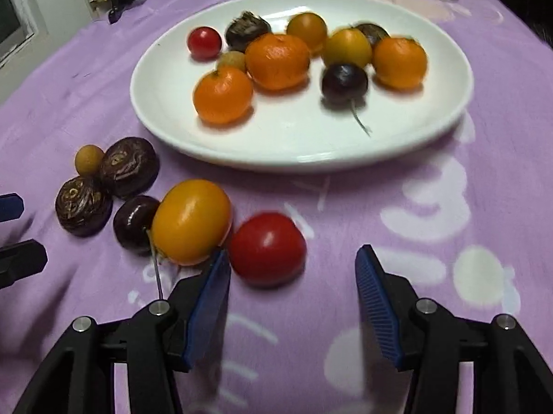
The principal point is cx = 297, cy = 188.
Question: Assuming the axes x forward, y left, z up, what is the location of the dark cherry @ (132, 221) in cm relative to the camera?
Answer: (12.0, 7.8, -2.0)

